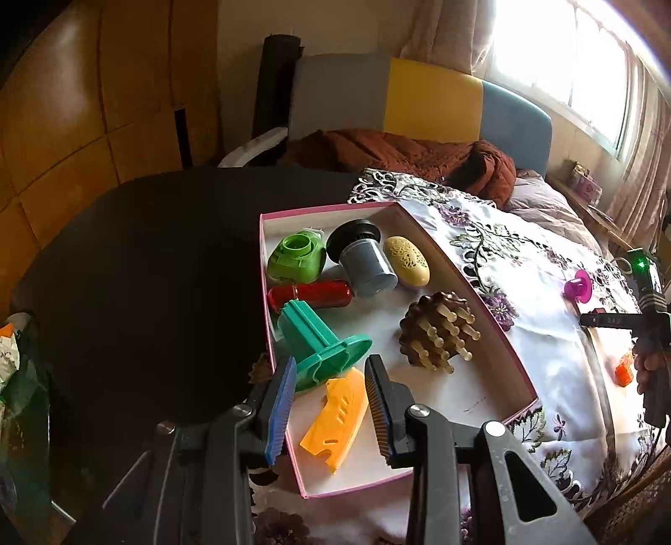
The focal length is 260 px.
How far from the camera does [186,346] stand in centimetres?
20.5

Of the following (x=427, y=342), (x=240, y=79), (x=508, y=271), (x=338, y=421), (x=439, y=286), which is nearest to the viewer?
(x=338, y=421)

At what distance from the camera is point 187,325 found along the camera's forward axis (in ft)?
0.719

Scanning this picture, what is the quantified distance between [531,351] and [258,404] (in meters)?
0.274

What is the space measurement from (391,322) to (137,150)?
1039 mm

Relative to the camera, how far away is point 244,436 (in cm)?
6.7

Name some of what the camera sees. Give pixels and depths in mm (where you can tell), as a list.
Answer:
- teal spool (321, 344): 172 mm
- dark red tube (313, 294): 221 mm
- box (482, 302)
- grey cylinder (365, 262): 229 mm

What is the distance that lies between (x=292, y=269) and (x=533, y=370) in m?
0.262

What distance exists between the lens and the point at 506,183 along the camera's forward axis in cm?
58.9

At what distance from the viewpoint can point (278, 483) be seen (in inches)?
5.33

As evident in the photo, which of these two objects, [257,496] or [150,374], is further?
[150,374]

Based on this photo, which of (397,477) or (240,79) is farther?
(240,79)

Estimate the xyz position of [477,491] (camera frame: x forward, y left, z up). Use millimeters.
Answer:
(49, -43, -58)

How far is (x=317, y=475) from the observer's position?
139 millimetres

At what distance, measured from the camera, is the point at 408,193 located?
427 millimetres

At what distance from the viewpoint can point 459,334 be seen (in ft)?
0.563

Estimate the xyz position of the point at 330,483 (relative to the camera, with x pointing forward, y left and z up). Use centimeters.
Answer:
(13.5, 0.0, -12.5)

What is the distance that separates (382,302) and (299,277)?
82 mm
